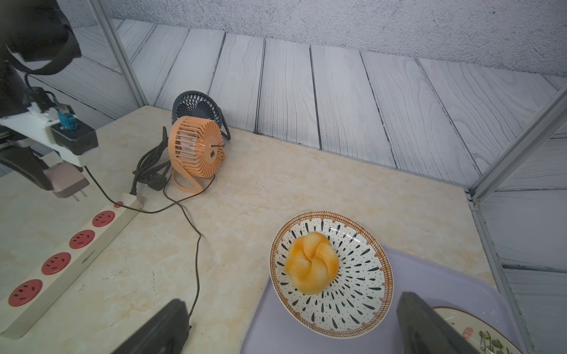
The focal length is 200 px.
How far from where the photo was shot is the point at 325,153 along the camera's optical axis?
1.892 feet

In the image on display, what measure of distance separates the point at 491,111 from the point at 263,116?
55.8 cm

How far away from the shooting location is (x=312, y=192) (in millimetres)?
477

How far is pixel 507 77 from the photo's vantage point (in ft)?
1.30

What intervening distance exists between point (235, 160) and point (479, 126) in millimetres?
583

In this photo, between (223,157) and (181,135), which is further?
(223,157)

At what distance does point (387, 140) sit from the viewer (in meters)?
0.53

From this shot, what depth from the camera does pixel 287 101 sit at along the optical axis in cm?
58.9

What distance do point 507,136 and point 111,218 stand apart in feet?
2.77

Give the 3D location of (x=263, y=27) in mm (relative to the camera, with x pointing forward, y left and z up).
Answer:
(513, 45, 389)

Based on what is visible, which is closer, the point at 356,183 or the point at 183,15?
the point at 356,183

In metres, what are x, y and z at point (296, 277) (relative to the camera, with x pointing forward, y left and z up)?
(0.312, -0.025, -0.129)

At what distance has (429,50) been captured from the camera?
0.42m

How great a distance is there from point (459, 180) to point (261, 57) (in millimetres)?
613

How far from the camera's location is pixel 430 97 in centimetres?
45.6

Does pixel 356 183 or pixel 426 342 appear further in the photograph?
pixel 356 183

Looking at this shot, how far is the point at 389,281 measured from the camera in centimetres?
31.0
